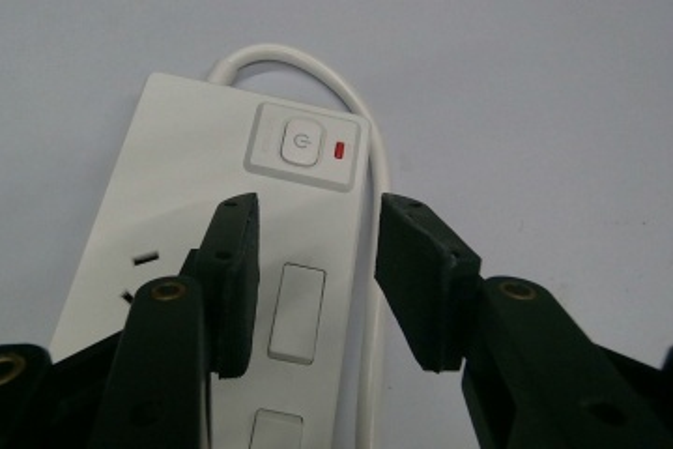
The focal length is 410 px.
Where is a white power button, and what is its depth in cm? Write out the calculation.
Position in the image: (301, 144)
Opposite edges: (283, 138), (321, 146)
Span in the image = √((321 − 283)² + (146 − 138)²) = 39 px
Real span ≈ 1.4 cm
Depth = focal length × real span / span in the image = 410 × 1.4 / 39 = 14.7 cm
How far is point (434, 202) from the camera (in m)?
0.169
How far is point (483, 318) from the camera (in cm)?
7.2
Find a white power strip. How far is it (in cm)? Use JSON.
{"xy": [223, 143], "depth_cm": 14.2}
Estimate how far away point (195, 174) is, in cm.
13.7
